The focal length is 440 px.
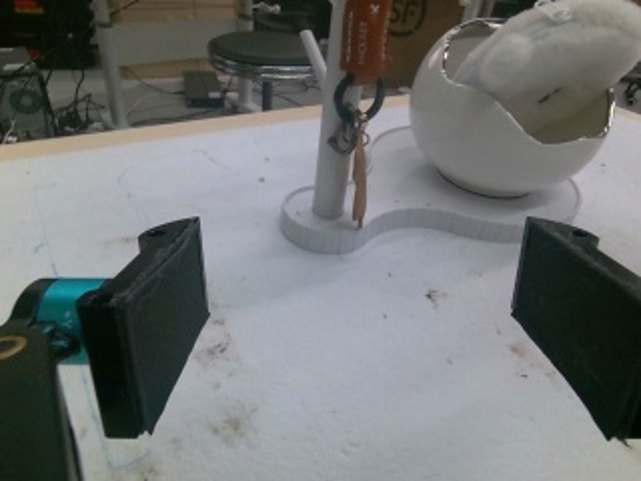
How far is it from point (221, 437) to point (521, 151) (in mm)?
229

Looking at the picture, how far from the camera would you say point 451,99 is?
271 millimetres

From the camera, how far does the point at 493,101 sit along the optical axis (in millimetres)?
254

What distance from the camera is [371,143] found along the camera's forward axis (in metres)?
0.370

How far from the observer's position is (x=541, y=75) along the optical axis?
9.64 inches

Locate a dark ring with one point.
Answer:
(357,115)

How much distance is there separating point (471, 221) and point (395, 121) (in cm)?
19.3

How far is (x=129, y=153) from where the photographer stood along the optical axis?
335 mm

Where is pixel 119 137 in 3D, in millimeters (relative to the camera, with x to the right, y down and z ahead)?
(-167, -86, 359)

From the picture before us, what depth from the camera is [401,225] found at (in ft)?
0.955

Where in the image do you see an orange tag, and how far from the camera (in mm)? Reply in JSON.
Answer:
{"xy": [365, 35], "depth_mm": 207}

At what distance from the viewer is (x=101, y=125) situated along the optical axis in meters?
1.676

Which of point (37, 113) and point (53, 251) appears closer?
point (53, 251)

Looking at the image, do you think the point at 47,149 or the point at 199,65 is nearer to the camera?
the point at 47,149

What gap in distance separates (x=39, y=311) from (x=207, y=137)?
1.039 ft

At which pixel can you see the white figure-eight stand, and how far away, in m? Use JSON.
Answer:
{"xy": [419, 215], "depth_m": 0.291}

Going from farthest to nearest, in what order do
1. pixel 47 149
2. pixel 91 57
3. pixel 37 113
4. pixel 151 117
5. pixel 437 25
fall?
pixel 437 25
pixel 91 57
pixel 151 117
pixel 37 113
pixel 47 149

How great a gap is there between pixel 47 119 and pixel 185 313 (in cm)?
155.5

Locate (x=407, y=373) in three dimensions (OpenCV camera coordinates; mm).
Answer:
(40, 60, 196)

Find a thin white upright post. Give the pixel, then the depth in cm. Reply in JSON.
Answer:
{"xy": [327, 131], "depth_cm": 24.2}

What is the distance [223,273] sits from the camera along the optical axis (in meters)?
0.237
